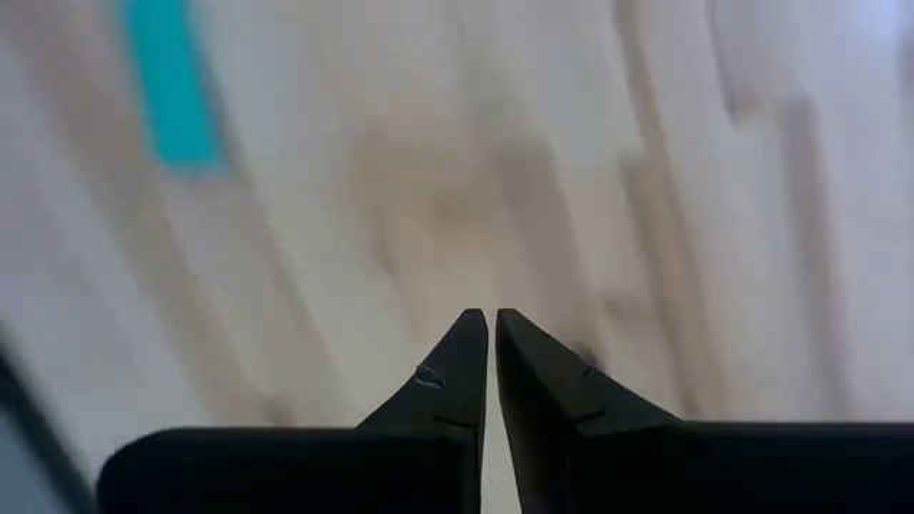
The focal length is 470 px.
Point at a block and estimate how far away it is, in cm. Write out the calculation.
Location: (169, 82)
Edge pixels: (139, 92), (208, 76)
Size in pixels = sqrt((208 - 139)^2 + (92 - 76)^2) = 71 px
True size ≈ 3.2 cm
Depth = focal length * true size / size in pixels = 470 * 3.2 / 71 = 21.2 cm
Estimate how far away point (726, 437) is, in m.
0.036
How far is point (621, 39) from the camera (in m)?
0.214
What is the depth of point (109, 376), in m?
0.235
